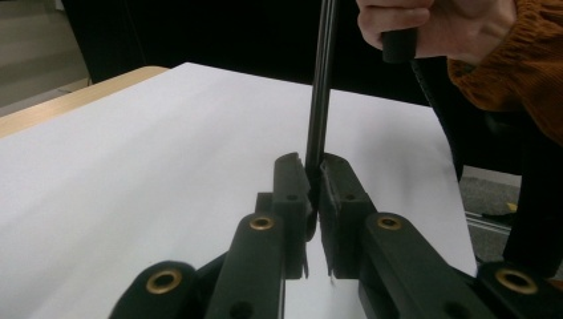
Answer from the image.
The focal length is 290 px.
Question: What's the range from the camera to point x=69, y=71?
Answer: The depth is 150cm.

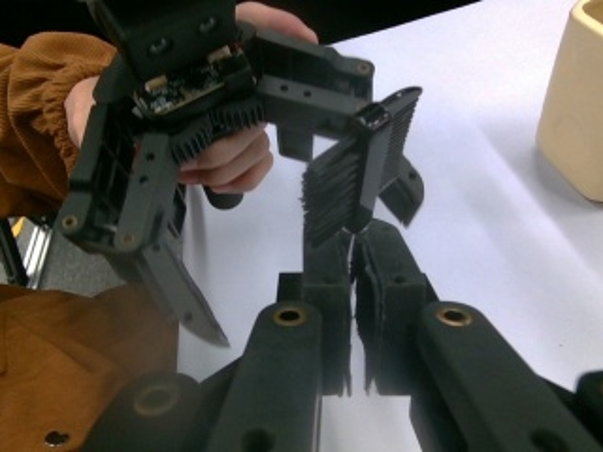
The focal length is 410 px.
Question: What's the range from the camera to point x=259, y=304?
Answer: The depth is 29cm.

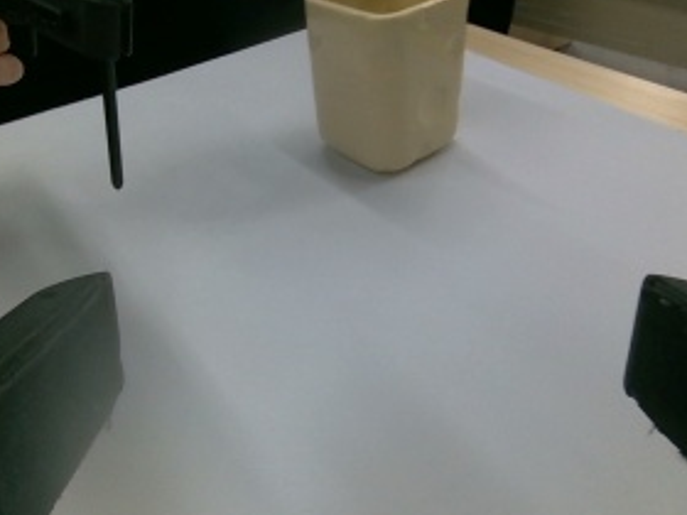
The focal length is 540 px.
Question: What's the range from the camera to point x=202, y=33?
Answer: The depth is 86cm.

